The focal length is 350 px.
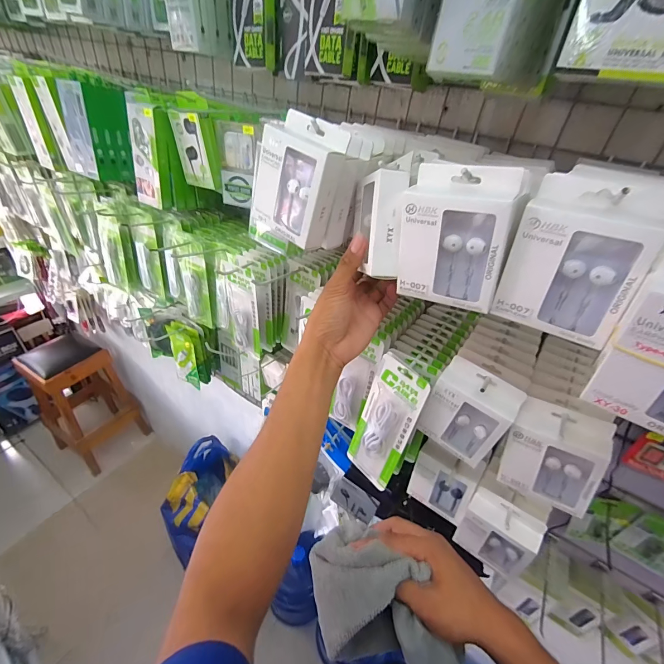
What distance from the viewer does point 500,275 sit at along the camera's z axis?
1.019 feet

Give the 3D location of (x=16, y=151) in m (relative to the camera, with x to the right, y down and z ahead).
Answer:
(-0.814, -0.466, 0.891)

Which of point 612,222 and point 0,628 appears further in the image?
point 0,628

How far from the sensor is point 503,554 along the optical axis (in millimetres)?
488

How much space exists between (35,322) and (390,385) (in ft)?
7.790

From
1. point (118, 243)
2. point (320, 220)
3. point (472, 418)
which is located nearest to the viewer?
point (320, 220)

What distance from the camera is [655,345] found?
0.232 m

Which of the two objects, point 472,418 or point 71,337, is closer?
point 472,418

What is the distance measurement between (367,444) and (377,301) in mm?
208

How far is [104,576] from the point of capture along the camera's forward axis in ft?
5.478

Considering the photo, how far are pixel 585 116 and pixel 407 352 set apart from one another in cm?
37.4

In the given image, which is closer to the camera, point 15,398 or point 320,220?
point 320,220

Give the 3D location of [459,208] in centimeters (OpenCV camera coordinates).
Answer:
(10.7, -10.3, 29.0)

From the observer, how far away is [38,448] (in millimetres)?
2033

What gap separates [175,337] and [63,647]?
5.147ft

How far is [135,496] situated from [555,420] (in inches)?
86.71

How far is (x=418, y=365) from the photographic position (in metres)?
0.463

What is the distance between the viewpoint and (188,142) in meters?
0.642

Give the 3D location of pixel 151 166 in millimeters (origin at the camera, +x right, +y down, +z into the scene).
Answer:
(-358, -329, 685)

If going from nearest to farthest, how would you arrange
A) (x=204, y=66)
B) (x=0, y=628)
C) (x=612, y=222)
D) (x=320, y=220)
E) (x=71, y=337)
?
(x=612, y=222)
(x=320, y=220)
(x=204, y=66)
(x=0, y=628)
(x=71, y=337)

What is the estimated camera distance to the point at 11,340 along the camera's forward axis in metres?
1.848

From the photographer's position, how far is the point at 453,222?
347 mm

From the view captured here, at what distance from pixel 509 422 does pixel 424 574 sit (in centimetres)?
17.9
